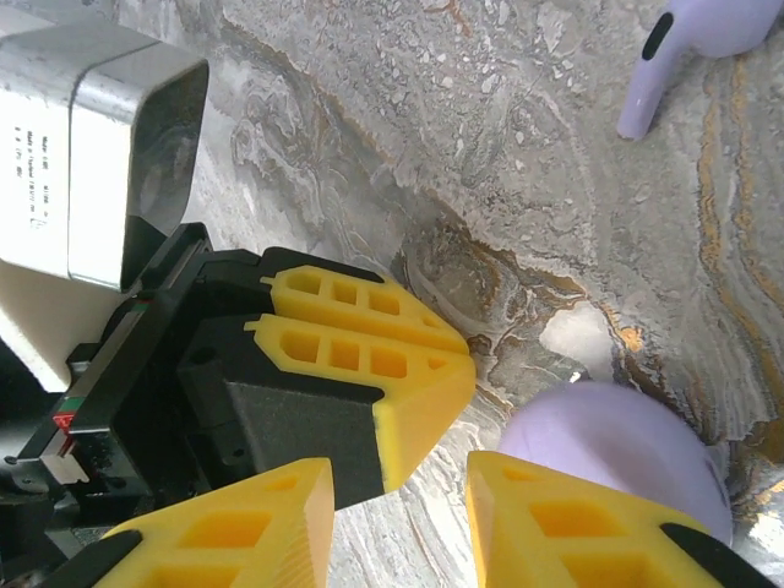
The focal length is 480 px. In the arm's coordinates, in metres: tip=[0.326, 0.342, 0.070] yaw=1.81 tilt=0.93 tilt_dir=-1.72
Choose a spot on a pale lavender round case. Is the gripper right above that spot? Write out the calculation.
Pale lavender round case: at (603, 434)
Going straight down, the gripper lands at: (513, 426)
Error right in the image ≈ 0.022 m
Error up in the image ≈ 0.004 m
Image right, in the arm's axes = (cos(yaw), sin(yaw)) = (cos(1.81), sin(1.81)) = (-0.237, 0.972)
Image up, in the arm's axes = (-sin(yaw), cos(yaw)) = (-0.972, -0.237)
Move = error right × image right + error up × image up = 0.022 × (-0.237, 0.972) + 0.004 × (-0.972, -0.237) = (-0.009, 0.020) m
Goal = tip + move = (0.326, 0.342) + (-0.009, 0.020) = (0.317, 0.362) m
Length of the move = √((-0.009)² + 0.020²) = 0.022 m
Lined up (within 0.02 m)? 0.022 ≥ 0.02, so no
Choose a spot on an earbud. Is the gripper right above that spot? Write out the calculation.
Earbud: at (717, 27)
Going straight down, the gripper lands at: (513, 426)
Error right in the image ≈ 0.037 m
Error up in the image ≈ 0.080 m
Image right, in the arm's axes = (cos(yaw), sin(yaw)) = (cos(1.81), sin(1.81)) = (-0.237, 0.972)
Image up, in the arm's axes = (-sin(yaw), cos(yaw)) = (-0.972, -0.237)
Move = error right × image right + error up × image up = 0.037 × (-0.237, 0.972) + 0.080 × (-0.972, -0.237) = (-0.087, 0.017) m
Goal = tip + move = (0.326, 0.342) + (-0.087, 0.017) = (0.239, 0.359) m
Length of the move = √((-0.087)² + 0.017²) = 0.089 m
Lined up (within 0.02 m)? 0.089 ≥ 0.02, so no
